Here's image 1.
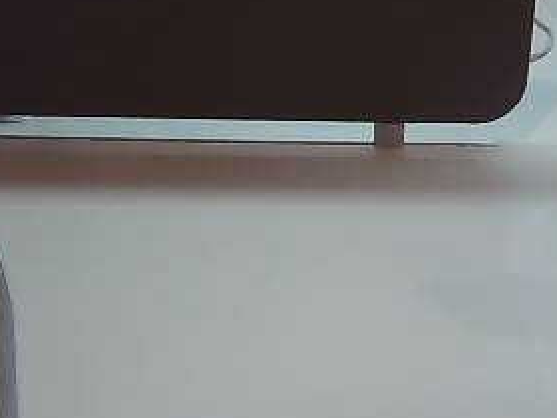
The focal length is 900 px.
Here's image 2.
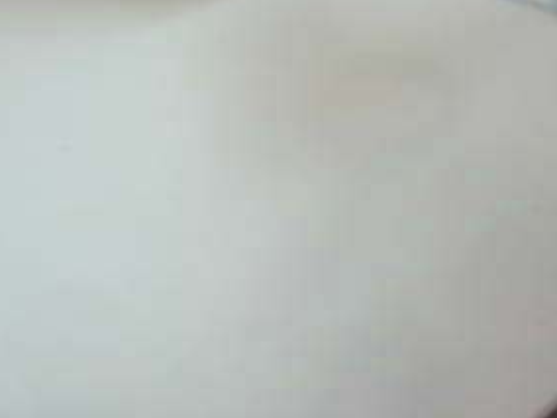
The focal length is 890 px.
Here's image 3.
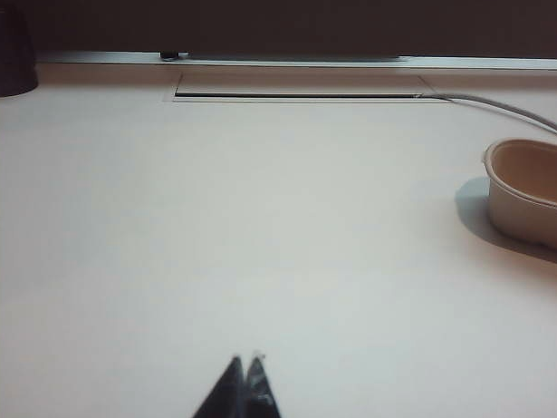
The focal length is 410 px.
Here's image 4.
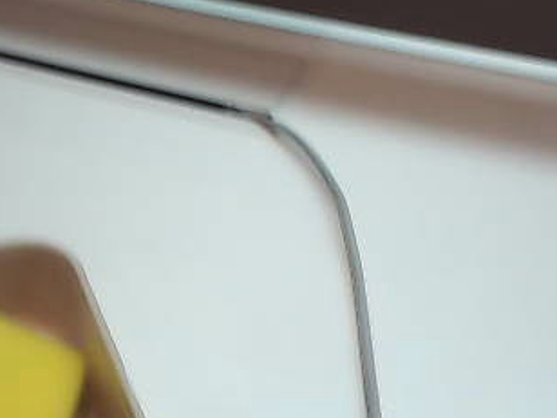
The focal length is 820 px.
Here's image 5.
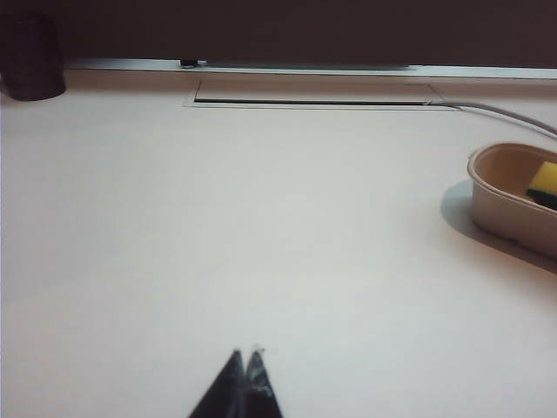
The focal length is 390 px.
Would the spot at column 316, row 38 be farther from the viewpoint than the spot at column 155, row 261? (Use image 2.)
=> Yes
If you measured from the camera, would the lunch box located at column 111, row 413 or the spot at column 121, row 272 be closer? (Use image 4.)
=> The lunch box located at column 111, row 413
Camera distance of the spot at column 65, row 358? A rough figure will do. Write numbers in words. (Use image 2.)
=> Nineteen centimetres
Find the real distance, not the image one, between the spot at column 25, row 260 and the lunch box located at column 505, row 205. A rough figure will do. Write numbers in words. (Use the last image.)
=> Thirty-seven centimetres
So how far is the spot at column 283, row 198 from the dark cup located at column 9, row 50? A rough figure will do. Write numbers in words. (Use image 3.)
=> Forty-four centimetres
